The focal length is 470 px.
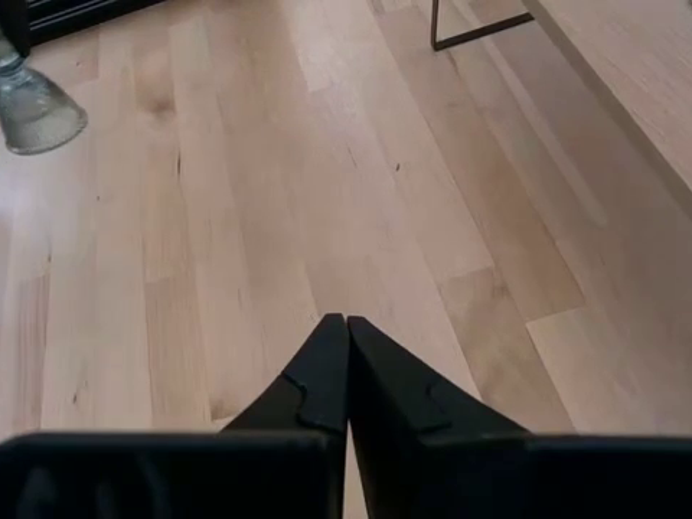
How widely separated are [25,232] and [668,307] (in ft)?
1.82

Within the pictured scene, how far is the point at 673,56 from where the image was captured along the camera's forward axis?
0.25 metres

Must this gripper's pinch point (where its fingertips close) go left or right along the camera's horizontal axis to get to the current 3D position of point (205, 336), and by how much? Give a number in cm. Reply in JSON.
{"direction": "left", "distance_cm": 11.3}

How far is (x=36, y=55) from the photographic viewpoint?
57.6 cm

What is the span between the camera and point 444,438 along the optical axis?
58 mm

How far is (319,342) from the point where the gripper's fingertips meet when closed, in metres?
0.02

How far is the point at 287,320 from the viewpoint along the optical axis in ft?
1.19

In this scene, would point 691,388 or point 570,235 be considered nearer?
point 691,388

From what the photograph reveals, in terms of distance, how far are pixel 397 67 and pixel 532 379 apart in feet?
1.05

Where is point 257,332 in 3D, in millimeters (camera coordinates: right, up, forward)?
(-70, -57, 362)

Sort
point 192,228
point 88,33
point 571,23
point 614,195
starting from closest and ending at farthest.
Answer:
1. point 571,23
2. point 614,195
3. point 192,228
4. point 88,33

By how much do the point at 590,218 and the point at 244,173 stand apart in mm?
294

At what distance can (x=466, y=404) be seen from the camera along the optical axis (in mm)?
67

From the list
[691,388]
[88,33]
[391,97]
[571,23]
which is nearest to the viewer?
[571,23]

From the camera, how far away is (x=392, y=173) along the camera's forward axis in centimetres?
41.5

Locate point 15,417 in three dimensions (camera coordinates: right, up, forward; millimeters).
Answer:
(-269, -129, 353)

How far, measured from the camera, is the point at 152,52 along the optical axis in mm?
541

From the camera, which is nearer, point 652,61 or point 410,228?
point 652,61

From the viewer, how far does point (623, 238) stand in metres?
0.36

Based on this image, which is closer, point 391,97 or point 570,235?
point 570,235

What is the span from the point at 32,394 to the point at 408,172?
0.37 metres

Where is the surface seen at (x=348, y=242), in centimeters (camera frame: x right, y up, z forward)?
(0.1, 1.4, 38.9)

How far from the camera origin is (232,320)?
369mm

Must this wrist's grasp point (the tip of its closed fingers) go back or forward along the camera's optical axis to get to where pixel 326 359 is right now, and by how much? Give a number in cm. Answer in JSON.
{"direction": "back", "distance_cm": 3.0}

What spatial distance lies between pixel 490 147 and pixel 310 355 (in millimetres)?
375

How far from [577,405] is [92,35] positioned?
0.67m

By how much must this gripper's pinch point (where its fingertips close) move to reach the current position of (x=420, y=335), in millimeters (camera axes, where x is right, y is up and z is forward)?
(53, -37, 237)
